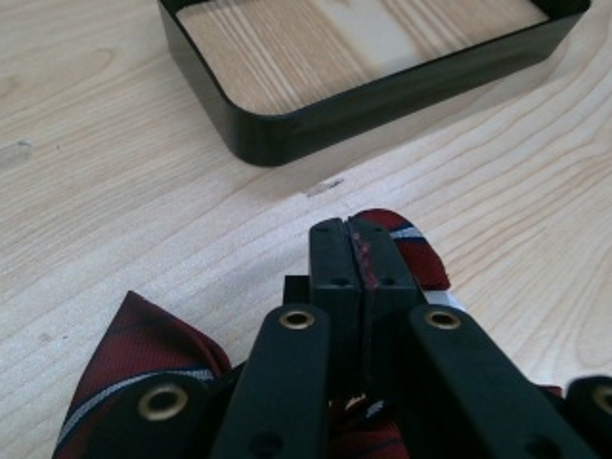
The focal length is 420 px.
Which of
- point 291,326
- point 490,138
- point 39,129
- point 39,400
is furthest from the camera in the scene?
point 490,138

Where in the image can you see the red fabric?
(412, 247)

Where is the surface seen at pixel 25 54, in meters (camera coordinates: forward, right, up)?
(0.185, -0.126, 0.079)

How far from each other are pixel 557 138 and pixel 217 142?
0.531 ft

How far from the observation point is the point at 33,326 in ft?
0.437

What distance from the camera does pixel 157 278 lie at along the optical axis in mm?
146

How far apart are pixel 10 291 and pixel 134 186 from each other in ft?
0.180

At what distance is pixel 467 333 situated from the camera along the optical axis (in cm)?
6.8

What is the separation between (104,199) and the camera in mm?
157

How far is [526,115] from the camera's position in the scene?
205mm

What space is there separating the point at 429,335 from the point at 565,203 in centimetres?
15.2

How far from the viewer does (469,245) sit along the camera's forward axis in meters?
0.167

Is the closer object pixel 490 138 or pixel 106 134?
pixel 106 134

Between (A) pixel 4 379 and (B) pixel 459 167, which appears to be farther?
(B) pixel 459 167

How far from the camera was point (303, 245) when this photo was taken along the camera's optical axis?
158 mm

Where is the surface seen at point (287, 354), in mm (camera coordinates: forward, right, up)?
(63, -3, -19)

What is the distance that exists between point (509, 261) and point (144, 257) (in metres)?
0.141

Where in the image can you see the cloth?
(136, 349)

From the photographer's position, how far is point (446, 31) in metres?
0.214
